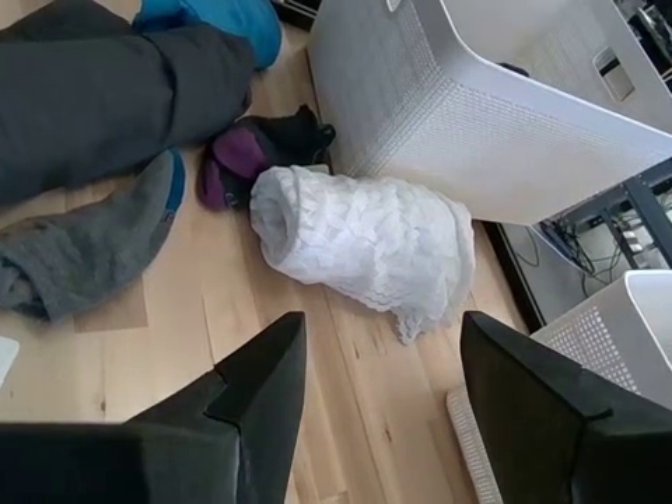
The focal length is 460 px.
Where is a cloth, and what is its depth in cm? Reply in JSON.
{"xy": [368, 237], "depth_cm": 38.4}
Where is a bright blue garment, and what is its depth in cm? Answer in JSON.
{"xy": [247, 21], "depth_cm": 46.4}
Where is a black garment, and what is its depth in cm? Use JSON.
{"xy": [23, 118], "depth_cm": 26.0}
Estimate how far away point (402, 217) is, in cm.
40.6
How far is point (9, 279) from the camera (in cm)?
26.0
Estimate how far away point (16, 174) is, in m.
0.261
